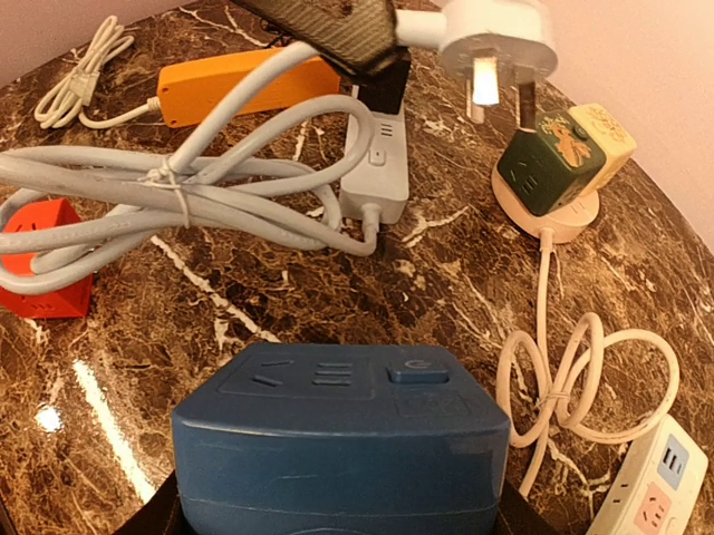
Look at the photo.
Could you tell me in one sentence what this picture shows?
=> Several power strips and socket blocks in various colours, some with bundled cords, lie on a shiny brown marbled surface.
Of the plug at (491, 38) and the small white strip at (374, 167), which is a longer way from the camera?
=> The small white strip, I'd say.
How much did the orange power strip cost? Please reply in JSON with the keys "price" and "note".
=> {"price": null, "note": "The photo can't show what the orange power strip cost."}
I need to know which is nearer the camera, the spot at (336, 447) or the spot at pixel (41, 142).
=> It's the spot at (336, 447).
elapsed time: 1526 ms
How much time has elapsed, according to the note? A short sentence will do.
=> The elapsed time is 1526 ms.
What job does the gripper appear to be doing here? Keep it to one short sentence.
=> It seems to be picking up or moving a blue socket block on a table of power strips.
